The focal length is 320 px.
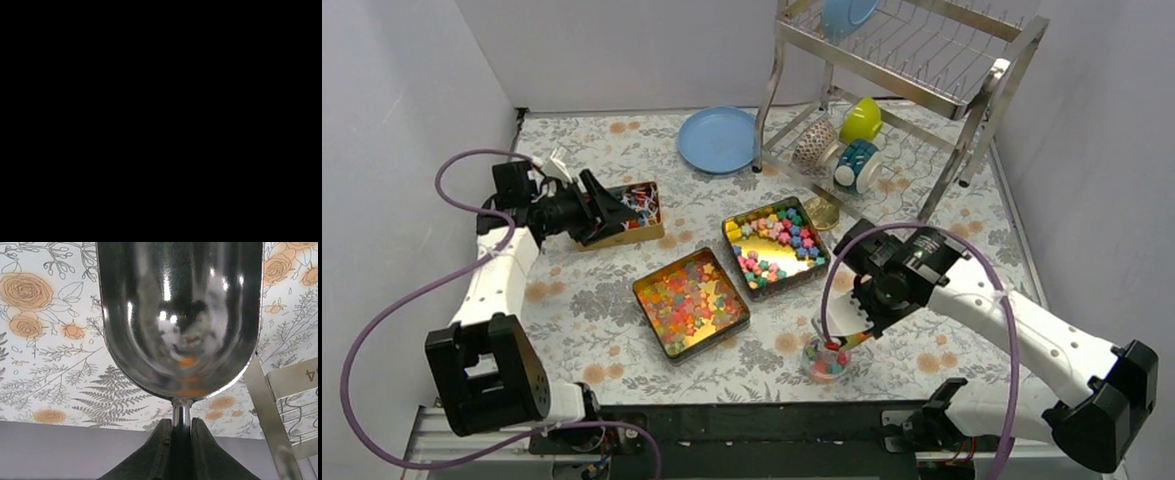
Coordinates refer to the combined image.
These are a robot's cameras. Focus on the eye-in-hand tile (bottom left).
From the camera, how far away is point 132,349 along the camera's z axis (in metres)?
0.119

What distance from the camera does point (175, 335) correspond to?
0.115 m

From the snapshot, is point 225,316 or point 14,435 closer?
point 225,316

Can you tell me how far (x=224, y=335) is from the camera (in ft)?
0.380

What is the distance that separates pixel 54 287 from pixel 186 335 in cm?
17.6

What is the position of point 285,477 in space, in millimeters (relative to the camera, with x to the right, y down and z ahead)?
(108, 100, 259)

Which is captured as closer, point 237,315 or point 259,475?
point 237,315

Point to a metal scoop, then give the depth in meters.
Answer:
(178, 288), 0.112 meters

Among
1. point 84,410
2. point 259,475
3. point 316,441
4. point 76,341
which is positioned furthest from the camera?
point 259,475

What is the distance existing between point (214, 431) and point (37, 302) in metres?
0.382

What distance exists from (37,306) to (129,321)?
0.182 meters

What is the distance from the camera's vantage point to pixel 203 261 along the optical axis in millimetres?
111

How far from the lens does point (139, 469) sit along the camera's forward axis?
0.083 meters

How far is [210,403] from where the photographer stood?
1.498 ft

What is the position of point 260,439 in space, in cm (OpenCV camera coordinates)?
(22.4, 17.4, 68.0)

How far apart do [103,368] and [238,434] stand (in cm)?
33.1

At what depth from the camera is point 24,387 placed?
0.367m

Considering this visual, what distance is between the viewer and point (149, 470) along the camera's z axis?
0.266 ft
